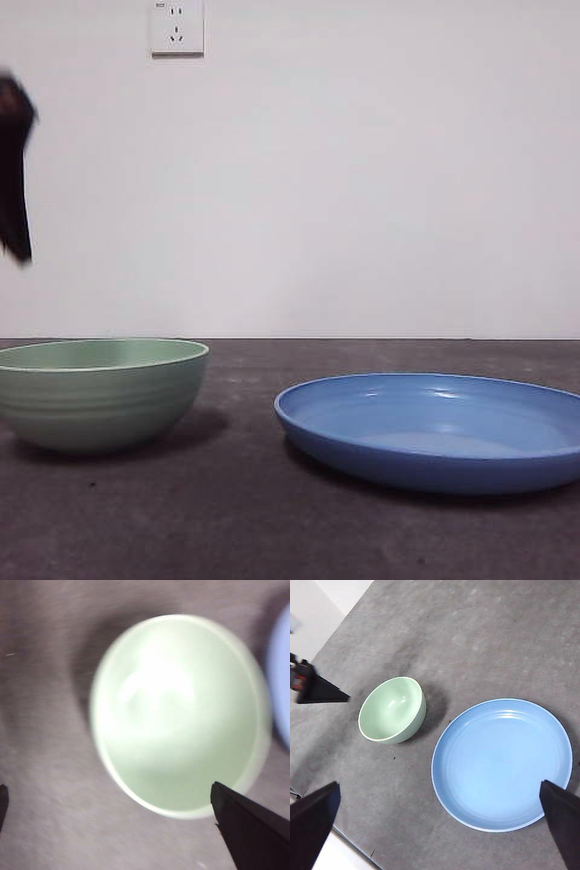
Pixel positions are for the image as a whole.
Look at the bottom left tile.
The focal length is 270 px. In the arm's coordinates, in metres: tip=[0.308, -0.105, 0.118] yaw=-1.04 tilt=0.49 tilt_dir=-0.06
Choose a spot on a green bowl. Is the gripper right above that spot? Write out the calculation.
Green bowl: at (179, 713)
Going straight down, the gripper lands at: (76, 768)
Offset right in the picture ≈ 0.089 m
Offset up in the picture ≈ 0.045 m
Picture right, in the arm's axes = (cos(yaw), sin(yaw)) = (cos(-1.04), sin(-1.04)) = (0.506, -0.862)
Picture up, in the arm's axes = (-sin(yaw), cos(yaw)) = (0.862, 0.506)
Move = offset right × picture right + offset up × picture up = 0.089 × (0.506, -0.862) + 0.045 × (0.862, 0.506) = (0.084, -0.054) m
Goal = tip + move = (0.308, -0.105) + (0.084, -0.054) = (0.392, -0.159) m
Distance to move = √(0.084² + (-0.054)²) = 0.100 m
Lined up (within 0.02 m)? 0.100 ≥ 0.02, so no
